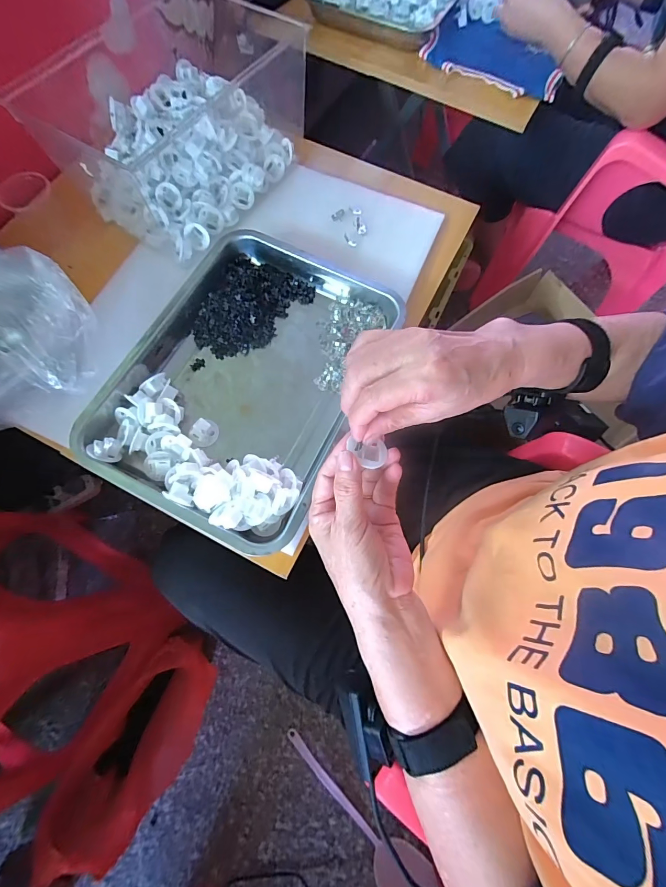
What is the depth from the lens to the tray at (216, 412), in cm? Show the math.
Opposite edges: (300, 255), (169, 516)
Real size across the line of sight ~ 36.7 cm
Apparent size = sqrt((300 - 169)**2 + (516 - 255)**2) = 292 px
Focal length ~ 360 px
Distance from the camera = focal length * real size / apparent size = 360 * 36.7 / 292 = 45.2 cm
